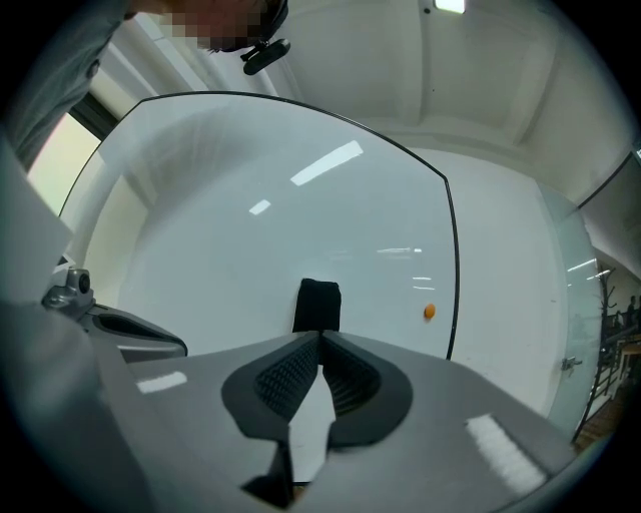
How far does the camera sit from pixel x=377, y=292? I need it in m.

0.246m

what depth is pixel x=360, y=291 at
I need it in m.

0.238m

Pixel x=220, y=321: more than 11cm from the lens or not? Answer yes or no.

yes

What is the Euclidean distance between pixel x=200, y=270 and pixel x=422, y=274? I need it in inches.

15.7in

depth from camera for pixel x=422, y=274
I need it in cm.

28.5cm

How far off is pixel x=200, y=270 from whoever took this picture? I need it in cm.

18.0cm

